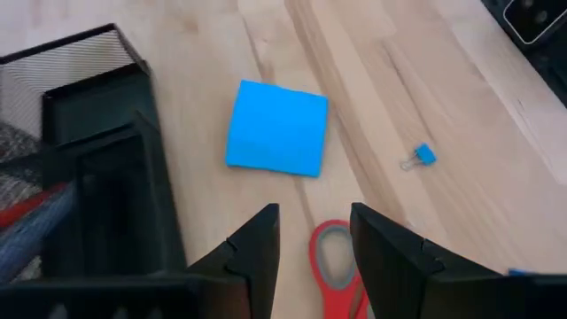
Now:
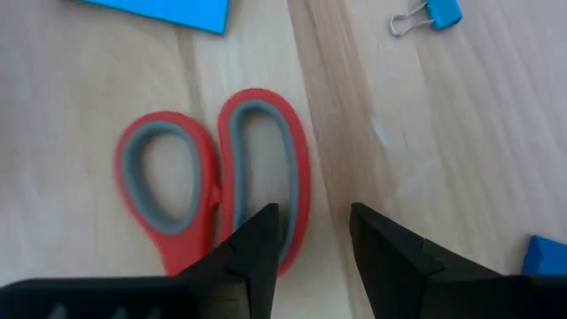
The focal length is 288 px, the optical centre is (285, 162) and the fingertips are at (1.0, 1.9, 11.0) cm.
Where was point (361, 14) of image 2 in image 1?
[384, 160]
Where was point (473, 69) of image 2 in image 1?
[450, 183]
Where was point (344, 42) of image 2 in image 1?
[380, 175]
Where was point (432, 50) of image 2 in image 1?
[427, 177]
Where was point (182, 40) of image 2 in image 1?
[296, 183]
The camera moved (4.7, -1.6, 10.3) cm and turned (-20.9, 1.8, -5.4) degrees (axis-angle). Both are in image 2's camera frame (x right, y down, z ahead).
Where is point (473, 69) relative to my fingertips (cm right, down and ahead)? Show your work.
Same point in image 1: (450, 183)
Lens distortion: small
Without the rotation = (450, 183) rotated by (20.9, -1.8, 5.4) degrees = (445, 92)
Parallax in x = 445 - 473 = -28 px
Pixels from centre = 445 - 285 = 160 px
Depth = (focal length * move right - pixels from centre * move ahead) / parallax = (288 * 4.7 - 160 * 10.3) / (-28) = (1353.6 - 1648) / (-28) = -294.4 / (-28) = 10.5 cm
Right of the camera = (x - centre x) * depth / focal length = (473 - 285) * 10.5 / 288 = 6.9 cm
Down from the camera = (y - centre y) * depth / focal length = (69 - 162) * 10.5 / 288 = -3.4 cm
Offset = (right, down, depth) - fingertips = (6.9, -3.4, 10.5) - (1.0, 1.9, 11.0) = (5.9, -5.3, -0.5) cm
Between the fingers? no
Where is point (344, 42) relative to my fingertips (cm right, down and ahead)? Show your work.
Same point in image 1: (380, 175)
Lens distortion: small
Without the rotation = (380, 175) rotated by (20.9, -1.8, 5.4) degrees = (378, 76)
Parallax in x = 378 - 344 = 34 px
Pixels from centre = 378 - 285 = 93 px
Depth = (focal length * move right - pixels from centre * move ahead) / parallax = (288 * 4.7 - 93 * 10.3) / 34 = (1353.6 - 957.9) / 34 = 395.7 / 34 = 11.6 cm
Right of the camera = (x - centre x) * depth / focal length = (344 - 285) * 11.6 / 288 = 2.4 cm
Down from the camera = (y - centre y) * depth / focal length = (42 - 162) * 11.6 / 288 = -4.8 cm
Offset = (right, down, depth) - fingertips = (2.4, -4.8, 11.6) - (1.0, 1.9, 11.0) = (1.4, -6.7, 0.6) cm
Between the fingers? no
